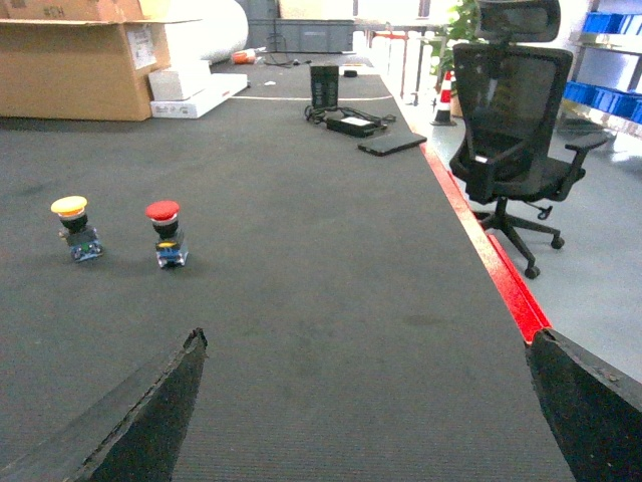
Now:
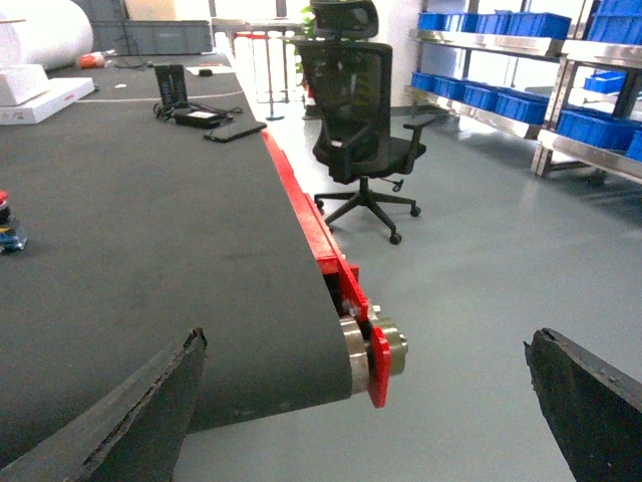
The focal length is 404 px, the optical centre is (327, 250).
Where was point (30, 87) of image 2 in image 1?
[196, 83]
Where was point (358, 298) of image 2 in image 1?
hidden
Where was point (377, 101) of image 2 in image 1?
[540, 116]
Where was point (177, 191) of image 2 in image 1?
[336, 212]
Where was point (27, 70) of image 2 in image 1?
[196, 66]
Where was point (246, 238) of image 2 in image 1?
[425, 291]
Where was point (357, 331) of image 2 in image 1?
out of view
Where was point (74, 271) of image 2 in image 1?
[235, 306]
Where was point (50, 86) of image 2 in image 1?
[212, 82]
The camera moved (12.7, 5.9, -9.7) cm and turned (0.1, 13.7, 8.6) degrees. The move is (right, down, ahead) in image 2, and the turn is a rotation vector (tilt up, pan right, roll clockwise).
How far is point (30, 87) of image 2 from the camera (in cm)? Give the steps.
In image 1: (196, 83)
Lens distortion: small
With the camera's turn undone = (196, 83) rotated by (-0.1, -13.7, -8.6) degrees = (50, 95)
Parallax in x = 50 − 30 = 20 px
Pixels from centre = 50 − 327 = -277 px
Depth = (focal length × move right − pixels from centre × move ahead) / parallax = (404 × 12.7 − (-277) × (-9.7)) / 20 = (5130.8 − 2686.9) / 20 = 2443.9 / 20 = 122.2 cm
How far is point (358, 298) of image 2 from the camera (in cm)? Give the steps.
In image 1: hidden, so can't triangulate
Depth ≈ 48.2 cm
